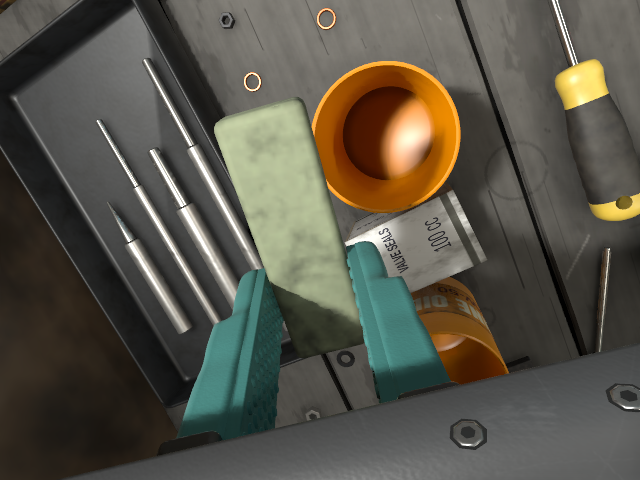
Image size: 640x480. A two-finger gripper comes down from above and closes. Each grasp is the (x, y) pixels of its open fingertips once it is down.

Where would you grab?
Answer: [[149, 231], [177, 216]]

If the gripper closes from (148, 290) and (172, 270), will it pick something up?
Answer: Yes

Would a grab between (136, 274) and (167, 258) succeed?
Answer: Yes

